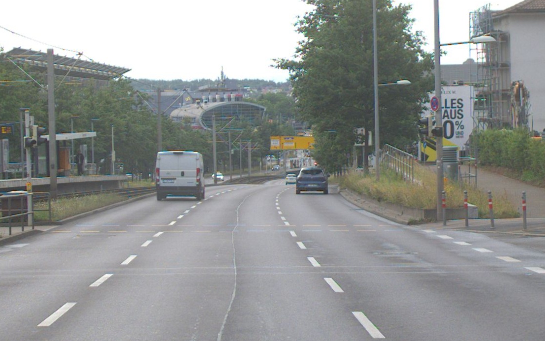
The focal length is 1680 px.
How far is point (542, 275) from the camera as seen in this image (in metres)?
24.9

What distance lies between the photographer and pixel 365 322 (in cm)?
1708

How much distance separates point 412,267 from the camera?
2663 cm

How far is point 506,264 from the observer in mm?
27482

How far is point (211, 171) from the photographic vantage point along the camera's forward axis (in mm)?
75309

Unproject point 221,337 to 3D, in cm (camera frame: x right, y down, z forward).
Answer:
(-46, 150, 1519)

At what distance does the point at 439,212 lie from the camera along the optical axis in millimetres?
47082

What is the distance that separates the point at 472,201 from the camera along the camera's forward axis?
47353 mm

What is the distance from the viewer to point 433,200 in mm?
48177

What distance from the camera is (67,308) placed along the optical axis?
18601 millimetres
